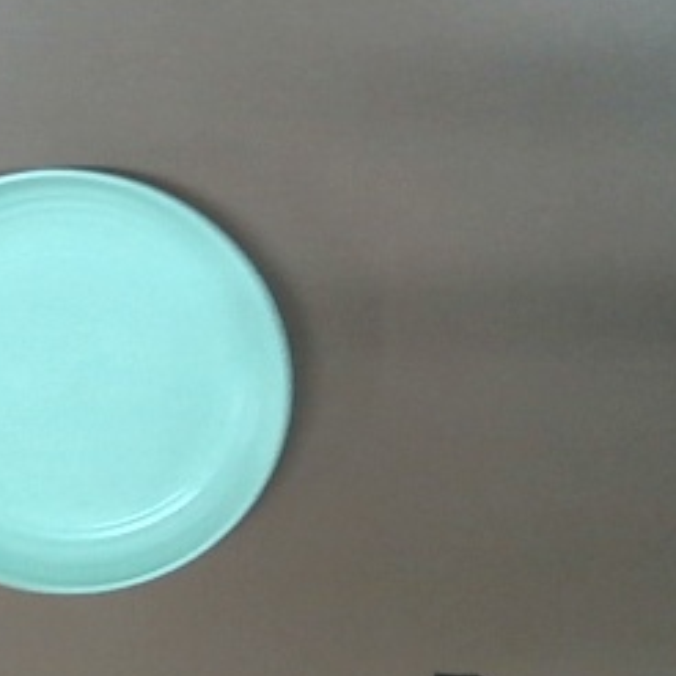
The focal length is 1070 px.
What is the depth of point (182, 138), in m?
0.467
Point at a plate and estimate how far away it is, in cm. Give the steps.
Pixel: (61, 372)
Endpoints: (63, 171), (63, 592)
Span in pixels = 592 - 171 = 421 px
Actual span: about 19.9 cm
Depth = focal length * actual span / span in pixels = 1070 * 19.9 / 421 = 50.6 cm
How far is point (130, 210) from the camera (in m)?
0.466
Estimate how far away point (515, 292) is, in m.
0.488
